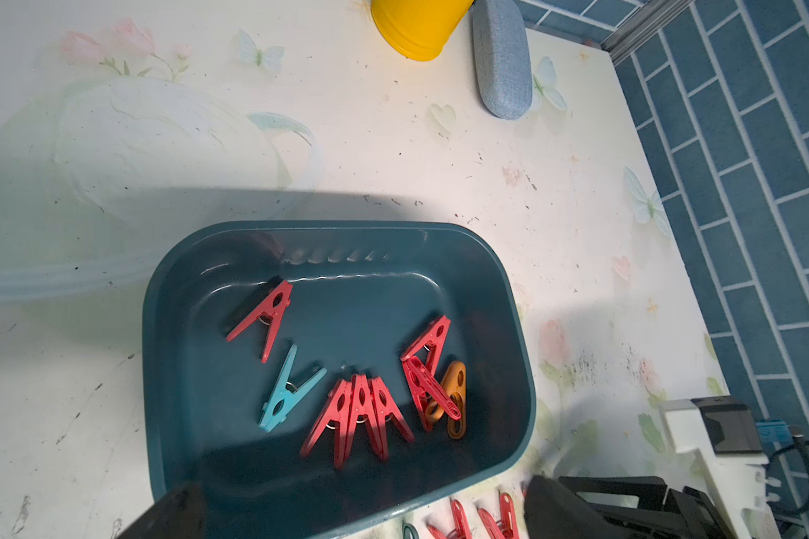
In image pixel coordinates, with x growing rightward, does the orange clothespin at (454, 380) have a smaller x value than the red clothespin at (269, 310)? No
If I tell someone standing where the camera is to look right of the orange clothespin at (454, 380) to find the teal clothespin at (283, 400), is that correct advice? No
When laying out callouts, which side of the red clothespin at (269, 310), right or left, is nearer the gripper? Right
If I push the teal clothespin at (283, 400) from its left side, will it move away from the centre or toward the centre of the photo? Toward the centre
